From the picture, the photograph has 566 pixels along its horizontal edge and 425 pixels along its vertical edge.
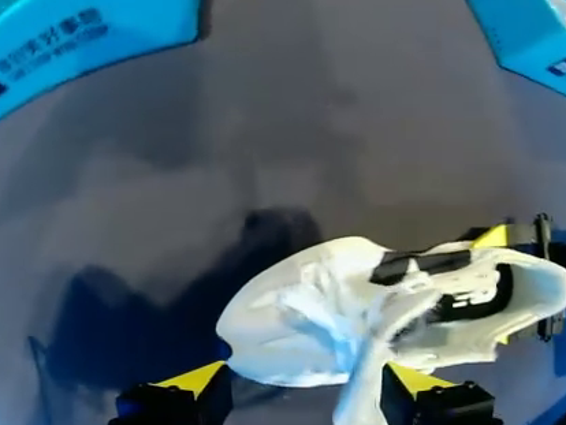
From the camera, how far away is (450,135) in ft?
0.895

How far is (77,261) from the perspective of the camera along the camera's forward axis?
226 millimetres

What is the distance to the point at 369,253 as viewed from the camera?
0.205 m

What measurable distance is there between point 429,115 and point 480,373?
31.0cm

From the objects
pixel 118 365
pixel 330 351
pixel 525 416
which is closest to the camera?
pixel 330 351

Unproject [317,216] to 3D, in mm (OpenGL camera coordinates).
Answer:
(30, -3, -250)

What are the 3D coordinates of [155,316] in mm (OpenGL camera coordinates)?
(-116, -88, -228)

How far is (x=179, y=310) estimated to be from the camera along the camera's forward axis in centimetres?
23.0

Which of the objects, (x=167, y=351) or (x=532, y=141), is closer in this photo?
(x=167, y=351)

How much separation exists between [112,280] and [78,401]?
6.12 inches

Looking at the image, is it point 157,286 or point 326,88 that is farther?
point 326,88

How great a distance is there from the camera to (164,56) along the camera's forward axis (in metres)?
0.254

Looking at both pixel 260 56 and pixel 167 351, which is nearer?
pixel 167 351

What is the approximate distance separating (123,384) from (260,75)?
0.328 m

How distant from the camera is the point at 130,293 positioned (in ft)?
0.747

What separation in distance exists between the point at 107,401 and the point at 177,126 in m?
0.282

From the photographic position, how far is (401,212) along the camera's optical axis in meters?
0.257

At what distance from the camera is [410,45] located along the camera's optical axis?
11.13 inches

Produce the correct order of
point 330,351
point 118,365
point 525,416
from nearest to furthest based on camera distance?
point 330,351
point 118,365
point 525,416

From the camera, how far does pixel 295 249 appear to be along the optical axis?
0.245 meters

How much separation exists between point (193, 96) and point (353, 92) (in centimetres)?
15.4

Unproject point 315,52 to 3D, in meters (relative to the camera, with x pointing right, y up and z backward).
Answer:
(0.029, 0.169, -0.268)

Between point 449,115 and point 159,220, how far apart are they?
0.318m
